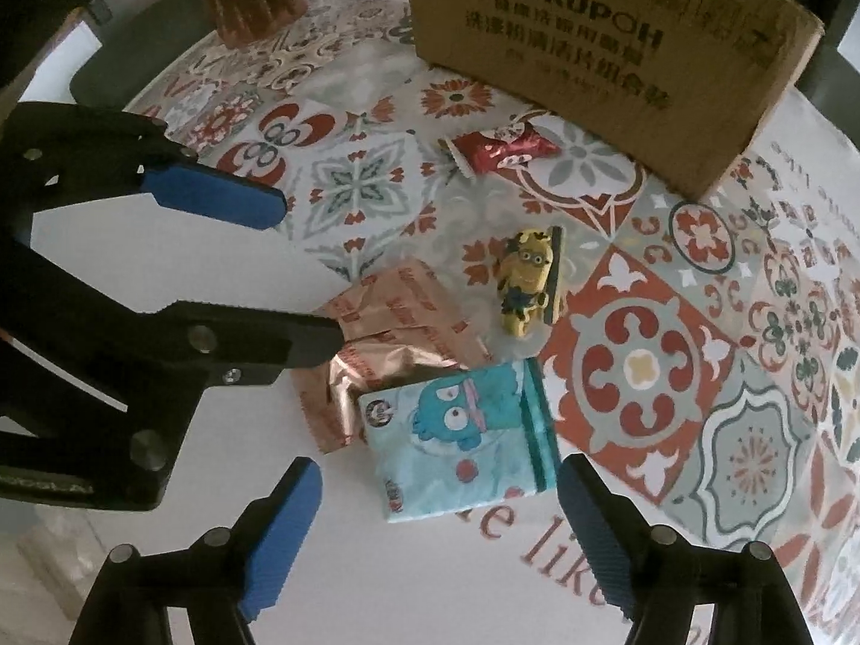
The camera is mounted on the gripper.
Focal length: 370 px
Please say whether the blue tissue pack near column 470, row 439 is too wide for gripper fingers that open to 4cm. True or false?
True
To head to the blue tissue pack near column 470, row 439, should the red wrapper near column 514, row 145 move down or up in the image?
Down
